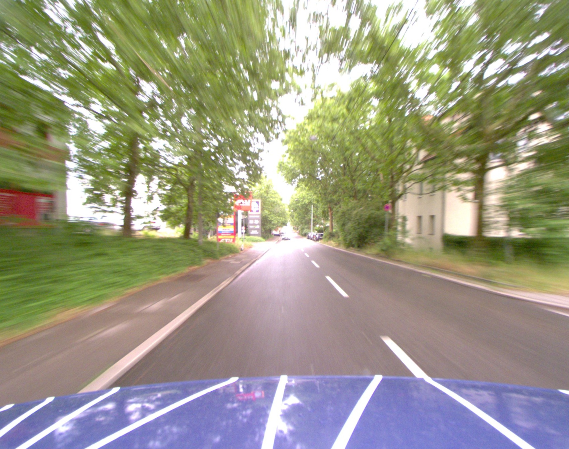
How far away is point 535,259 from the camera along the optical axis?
8037mm

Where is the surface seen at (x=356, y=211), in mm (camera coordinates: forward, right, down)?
(20762, 5328, -928)

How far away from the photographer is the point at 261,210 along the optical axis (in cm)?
5042

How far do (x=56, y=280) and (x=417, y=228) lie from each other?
2555 cm

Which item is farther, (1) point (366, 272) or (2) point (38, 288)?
(1) point (366, 272)

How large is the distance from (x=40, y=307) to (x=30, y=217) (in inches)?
534

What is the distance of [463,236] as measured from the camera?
18.4m

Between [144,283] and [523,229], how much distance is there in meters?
10.2

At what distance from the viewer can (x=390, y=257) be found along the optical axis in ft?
48.2

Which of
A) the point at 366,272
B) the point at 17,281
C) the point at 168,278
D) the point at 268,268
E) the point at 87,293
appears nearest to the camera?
the point at 17,281

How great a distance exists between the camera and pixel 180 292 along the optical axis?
24.7 ft

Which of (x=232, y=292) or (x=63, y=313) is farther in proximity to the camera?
(x=232, y=292)

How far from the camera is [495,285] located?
707cm

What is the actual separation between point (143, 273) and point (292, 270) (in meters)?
6.32

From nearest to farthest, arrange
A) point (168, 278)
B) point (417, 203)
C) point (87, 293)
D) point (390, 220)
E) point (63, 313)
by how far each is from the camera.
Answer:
point (63, 313)
point (87, 293)
point (168, 278)
point (390, 220)
point (417, 203)

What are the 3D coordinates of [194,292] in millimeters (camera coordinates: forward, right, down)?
(7647, -2501, 1875)

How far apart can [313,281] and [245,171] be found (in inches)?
478

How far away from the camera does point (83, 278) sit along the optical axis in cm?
606

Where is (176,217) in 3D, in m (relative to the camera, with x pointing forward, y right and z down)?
(23.07, -8.92, -0.51)

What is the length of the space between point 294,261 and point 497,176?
16.4 m

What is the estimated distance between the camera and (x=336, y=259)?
56.8ft

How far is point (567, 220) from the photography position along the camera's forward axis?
24.0ft

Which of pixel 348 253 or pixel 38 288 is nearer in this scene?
pixel 38 288
